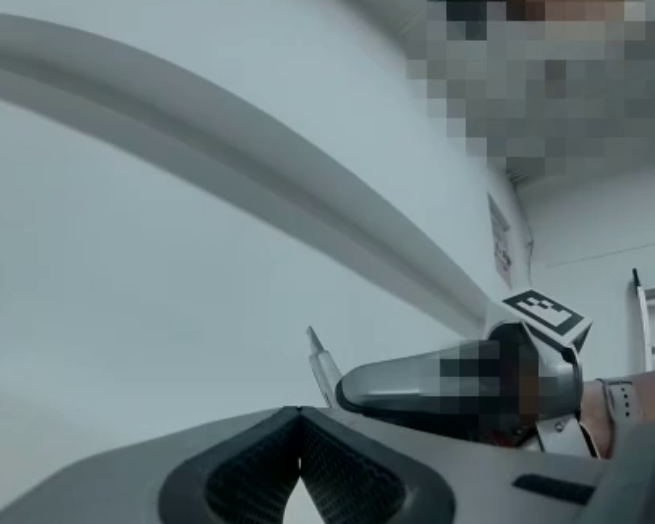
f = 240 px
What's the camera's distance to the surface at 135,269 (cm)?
40.0 centimetres or so.
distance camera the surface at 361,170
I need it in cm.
The camera is 64.2 centimetres from the surface at 361,170.
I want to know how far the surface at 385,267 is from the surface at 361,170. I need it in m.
0.360 metres or so.
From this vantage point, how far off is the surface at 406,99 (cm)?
It's about 101.6 centimetres away.
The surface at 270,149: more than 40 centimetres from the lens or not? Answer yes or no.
yes
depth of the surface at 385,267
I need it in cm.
About 86.0 centimetres.
